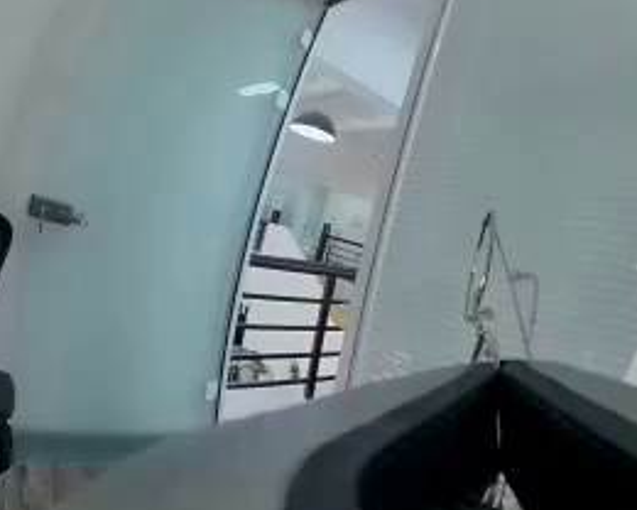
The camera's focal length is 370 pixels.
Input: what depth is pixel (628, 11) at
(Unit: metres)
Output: It's roughly 0.52 meters from the lens.
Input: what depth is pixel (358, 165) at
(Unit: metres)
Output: It's roughly 2.52 meters from the lens.
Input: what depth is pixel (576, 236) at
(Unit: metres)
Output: It's roughly 0.61 meters from the lens.
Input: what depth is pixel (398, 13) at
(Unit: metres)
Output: It's roughly 1.57 meters from the lens.
